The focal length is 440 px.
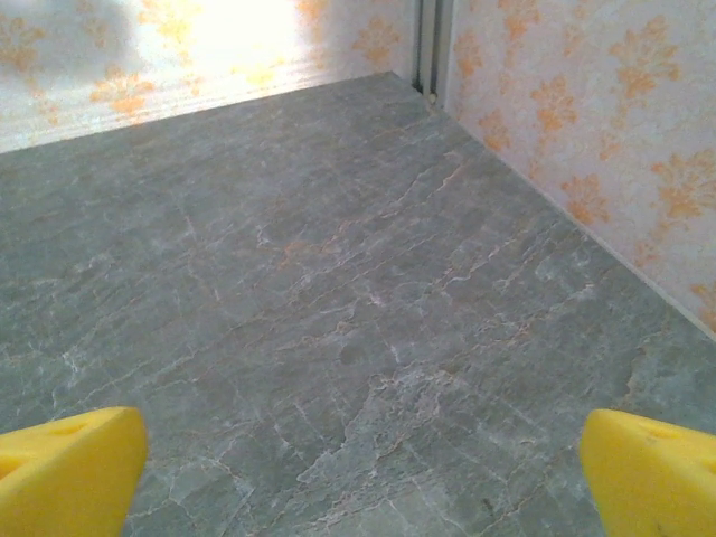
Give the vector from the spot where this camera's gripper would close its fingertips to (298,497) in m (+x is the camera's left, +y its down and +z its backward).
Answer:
(0.030, 0.073, -0.109)

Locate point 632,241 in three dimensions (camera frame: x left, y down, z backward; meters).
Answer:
(-0.221, -0.019, -0.354)

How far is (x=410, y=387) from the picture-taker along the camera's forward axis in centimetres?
23.9

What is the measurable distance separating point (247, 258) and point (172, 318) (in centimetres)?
6.6

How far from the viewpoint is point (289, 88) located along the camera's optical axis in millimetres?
510

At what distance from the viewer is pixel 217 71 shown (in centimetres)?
46.8

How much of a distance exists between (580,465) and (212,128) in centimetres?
43.3

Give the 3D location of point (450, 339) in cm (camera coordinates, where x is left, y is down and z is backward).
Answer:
(-5.2, 4.4, -26.0)

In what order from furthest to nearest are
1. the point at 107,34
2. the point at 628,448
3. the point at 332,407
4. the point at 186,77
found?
the point at 186,77 → the point at 107,34 → the point at 332,407 → the point at 628,448

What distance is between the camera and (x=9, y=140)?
43.4 centimetres

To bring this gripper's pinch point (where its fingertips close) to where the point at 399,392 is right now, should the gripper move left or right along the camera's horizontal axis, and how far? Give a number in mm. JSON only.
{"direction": "right", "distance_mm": 20}

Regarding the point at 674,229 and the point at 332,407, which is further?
the point at 674,229

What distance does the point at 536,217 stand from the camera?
33.6 centimetres

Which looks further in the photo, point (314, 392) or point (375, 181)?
point (375, 181)

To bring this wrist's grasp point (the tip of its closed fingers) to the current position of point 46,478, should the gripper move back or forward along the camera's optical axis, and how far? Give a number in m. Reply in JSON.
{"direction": "back", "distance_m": 0.028}

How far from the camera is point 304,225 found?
0.340 metres

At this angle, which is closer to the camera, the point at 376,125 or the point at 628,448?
the point at 628,448

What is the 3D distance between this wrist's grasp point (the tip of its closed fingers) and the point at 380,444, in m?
0.136

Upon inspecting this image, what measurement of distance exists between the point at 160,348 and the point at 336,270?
12.1cm

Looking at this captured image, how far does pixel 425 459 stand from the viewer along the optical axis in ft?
0.696

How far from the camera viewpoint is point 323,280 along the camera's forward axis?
0.978 ft

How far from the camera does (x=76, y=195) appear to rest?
37.9cm

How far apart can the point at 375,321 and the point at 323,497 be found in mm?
104

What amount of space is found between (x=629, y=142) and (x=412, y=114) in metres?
0.209

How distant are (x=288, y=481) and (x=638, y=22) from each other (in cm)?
36.4

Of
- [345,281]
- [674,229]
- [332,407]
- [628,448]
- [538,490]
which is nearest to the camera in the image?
[628,448]

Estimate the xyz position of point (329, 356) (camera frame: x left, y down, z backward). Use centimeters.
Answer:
(1.9, 5.3, -25.6)
